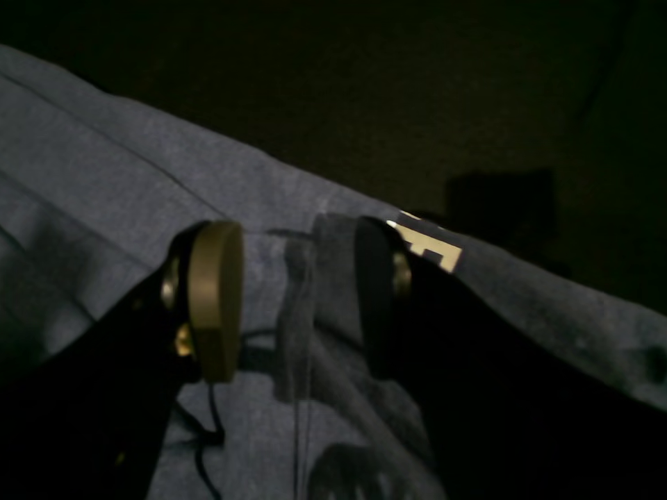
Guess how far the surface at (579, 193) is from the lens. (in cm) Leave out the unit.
18.3
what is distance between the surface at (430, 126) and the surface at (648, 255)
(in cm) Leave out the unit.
10.9
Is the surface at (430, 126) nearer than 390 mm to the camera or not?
yes
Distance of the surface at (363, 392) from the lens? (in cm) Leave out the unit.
17.0
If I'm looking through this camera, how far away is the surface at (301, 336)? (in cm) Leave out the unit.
17.6
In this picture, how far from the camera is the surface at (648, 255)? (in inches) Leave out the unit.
6.9
